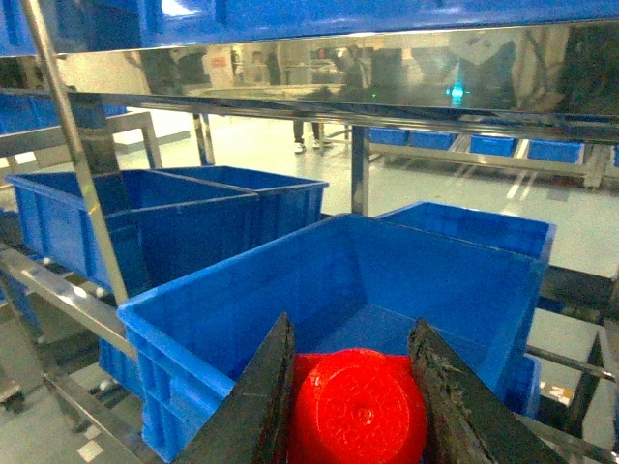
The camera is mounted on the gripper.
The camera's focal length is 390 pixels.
The blue crate near x=319, y=291 has a depth from the camera of 0.678m.
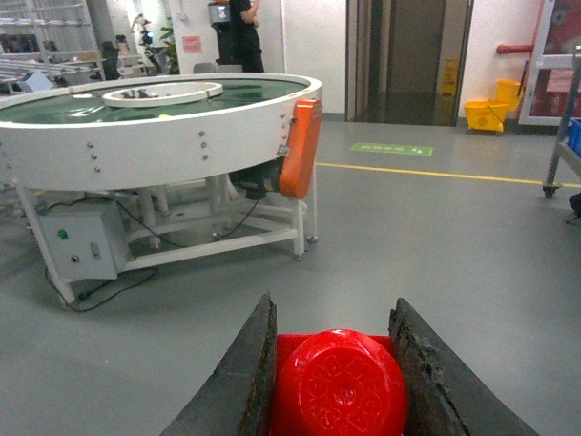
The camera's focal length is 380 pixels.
The red block near x=338, y=390 has a depth from the camera of 0.073m.
